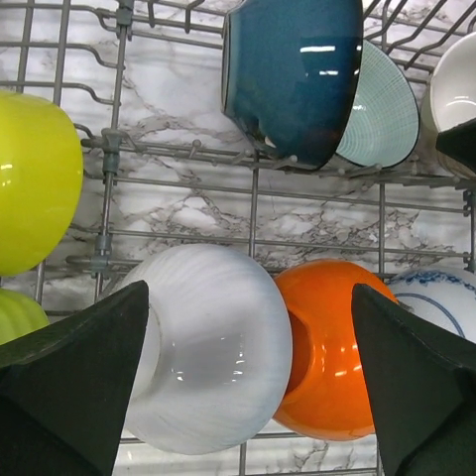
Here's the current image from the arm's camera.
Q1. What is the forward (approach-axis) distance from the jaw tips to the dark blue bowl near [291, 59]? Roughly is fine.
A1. ~13 cm

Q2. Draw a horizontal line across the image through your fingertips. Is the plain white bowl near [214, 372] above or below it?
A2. below

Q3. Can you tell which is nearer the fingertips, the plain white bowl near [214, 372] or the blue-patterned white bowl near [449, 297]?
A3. the plain white bowl

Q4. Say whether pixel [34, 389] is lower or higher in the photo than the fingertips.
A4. lower

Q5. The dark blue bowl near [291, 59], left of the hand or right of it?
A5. right

